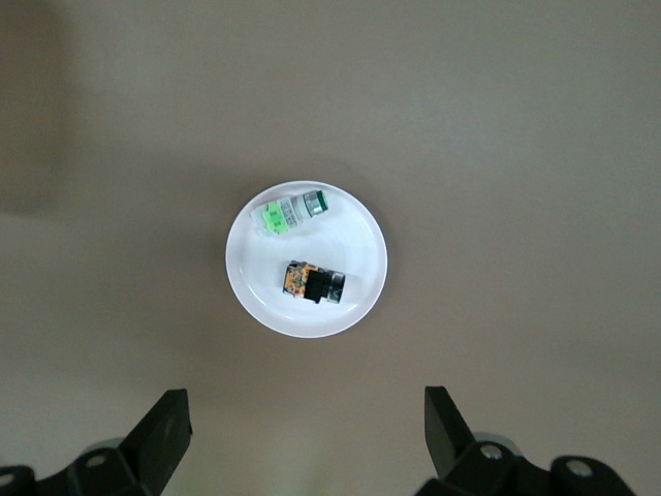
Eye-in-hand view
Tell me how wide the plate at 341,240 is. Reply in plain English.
The width of the plate at 341,240 is 184 millimeters.
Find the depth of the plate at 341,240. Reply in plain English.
The plate at 341,240 lies at roughly 459 millimeters from the camera.
